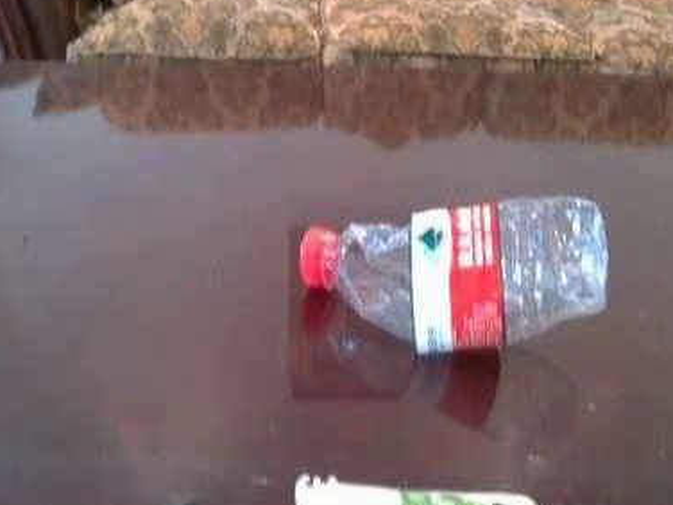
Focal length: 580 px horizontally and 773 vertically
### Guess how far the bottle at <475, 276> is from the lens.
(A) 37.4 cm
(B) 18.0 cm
A

